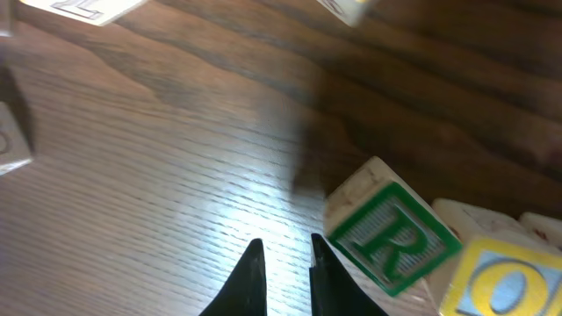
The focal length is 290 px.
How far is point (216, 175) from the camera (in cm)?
12.3
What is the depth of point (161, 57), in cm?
11.6
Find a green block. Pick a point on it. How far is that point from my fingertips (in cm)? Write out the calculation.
Where the fingertips would meet: at (277, 261), depth ≈ 9.5 cm
Green block: at (392, 238), depth ≈ 8.5 cm
Forward = object depth - fingertip depth = 8.5 - 9.5 = -1.0 cm
Right of the fingertips ≈ 3.5 cm
Down from the fingertips ≈ -1.0 cm
Distance = √(forward² + right² + down²) = √((-1.0)² + 3.5² + (-1.0)²) = 3.8 cm
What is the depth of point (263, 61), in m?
0.109
